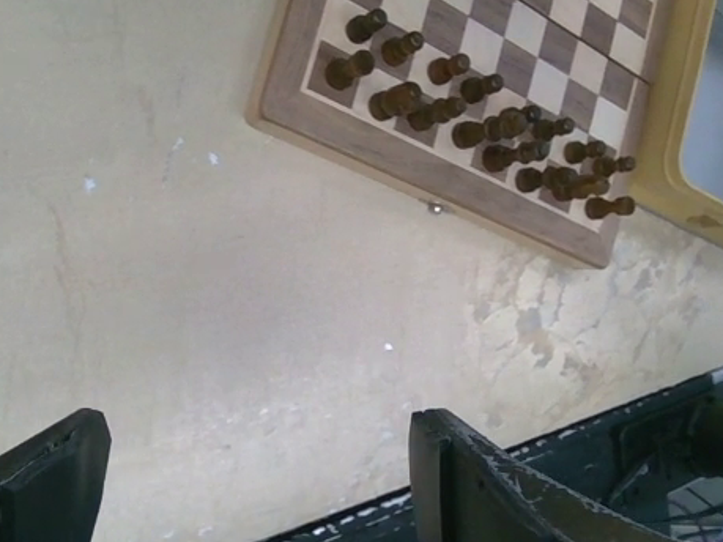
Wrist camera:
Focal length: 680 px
Point (x=711, y=81) vs point (x=95, y=215): is the first one farther from the camera? Yes or no?
Answer: yes
Work out whether point (x=593, y=158) or point (x=18, y=538) is the more distant one.
Answer: Point (x=593, y=158) is further.
From the camera, how far is point (x=588, y=487)?
Answer: I'd estimate 539 mm.
Camera distance of point (x=506, y=197)?
Answer: It's about 466 mm away.
Camera-to-point (x=334, y=393) range?
Answer: Maybe 428 mm.
